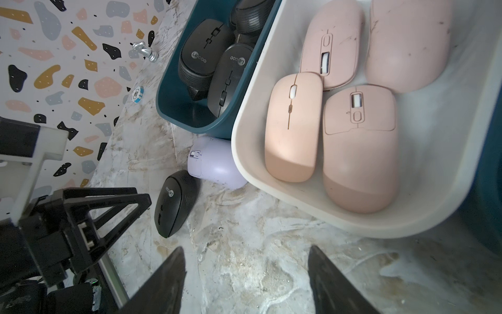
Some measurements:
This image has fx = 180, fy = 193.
Were the topmost black mouse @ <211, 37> dragged directly away from the gripper, would it drift left or right in this view? Left
With x growing to the right, is centre_x minus the white bin @ <445, 112>'s x less than zero? Yes
